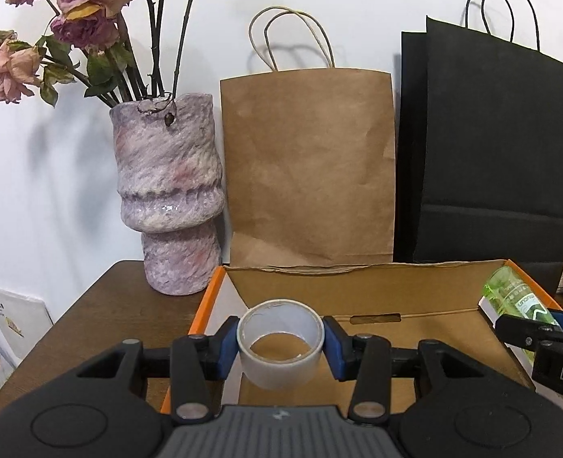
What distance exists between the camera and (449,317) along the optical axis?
301mm

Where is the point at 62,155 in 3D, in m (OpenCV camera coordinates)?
(-0.396, -0.141, 0.432)

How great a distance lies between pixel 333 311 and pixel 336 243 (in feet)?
0.261

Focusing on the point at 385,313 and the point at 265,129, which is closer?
the point at 385,313

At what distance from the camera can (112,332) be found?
29.3 centimetres

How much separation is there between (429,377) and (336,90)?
30.6 centimetres

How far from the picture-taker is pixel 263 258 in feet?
1.237

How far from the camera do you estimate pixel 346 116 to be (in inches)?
12.30

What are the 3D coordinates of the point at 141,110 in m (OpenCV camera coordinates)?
(-0.138, -0.119, 0.260)

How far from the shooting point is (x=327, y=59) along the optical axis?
344mm

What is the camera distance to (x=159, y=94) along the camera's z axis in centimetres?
27.1

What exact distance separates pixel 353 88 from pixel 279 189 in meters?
0.145

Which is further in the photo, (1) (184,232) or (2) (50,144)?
(2) (50,144)

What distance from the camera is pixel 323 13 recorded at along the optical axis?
0.318 m

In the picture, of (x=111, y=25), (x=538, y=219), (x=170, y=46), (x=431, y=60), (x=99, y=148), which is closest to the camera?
(x=111, y=25)

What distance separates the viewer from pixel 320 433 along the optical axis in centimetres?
5.0

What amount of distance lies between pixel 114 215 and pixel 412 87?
48.2 centimetres
